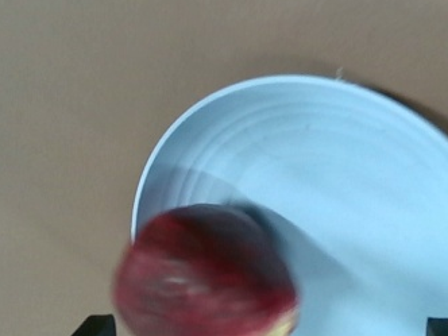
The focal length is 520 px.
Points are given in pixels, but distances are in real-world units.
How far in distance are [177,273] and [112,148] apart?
0.117 m

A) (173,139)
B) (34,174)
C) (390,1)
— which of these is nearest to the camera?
(390,1)

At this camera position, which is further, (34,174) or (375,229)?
(34,174)

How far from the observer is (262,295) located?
21.4 cm

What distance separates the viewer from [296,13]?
0.768 ft

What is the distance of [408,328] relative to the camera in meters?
0.236

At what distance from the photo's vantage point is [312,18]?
9.08 inches

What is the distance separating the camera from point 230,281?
217 millimetres

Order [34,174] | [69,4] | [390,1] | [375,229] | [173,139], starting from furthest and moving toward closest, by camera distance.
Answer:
1. [34,174]
2. [69,4]
3. [173,139]
4. [375,229]
5. [390,1]

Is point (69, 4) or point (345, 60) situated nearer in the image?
point (345, 60)

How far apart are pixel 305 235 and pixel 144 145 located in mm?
106

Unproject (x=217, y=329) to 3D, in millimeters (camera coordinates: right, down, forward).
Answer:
(-2, 65, 215)

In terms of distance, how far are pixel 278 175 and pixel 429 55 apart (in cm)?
9.1

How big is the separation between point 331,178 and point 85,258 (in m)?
0.183

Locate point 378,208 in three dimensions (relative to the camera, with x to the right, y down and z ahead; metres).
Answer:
(0.070, 0.018, 0.231)

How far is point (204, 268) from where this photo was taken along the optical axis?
221 millimetres

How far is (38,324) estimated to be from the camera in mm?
393

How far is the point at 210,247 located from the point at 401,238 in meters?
0.085

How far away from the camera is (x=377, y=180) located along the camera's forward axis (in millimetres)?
227

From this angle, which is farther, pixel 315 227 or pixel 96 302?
pixel 96 302

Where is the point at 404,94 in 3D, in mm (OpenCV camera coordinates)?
(78, -32, 218)

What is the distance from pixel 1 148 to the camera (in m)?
0.365

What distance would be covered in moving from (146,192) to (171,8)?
0.308 ft
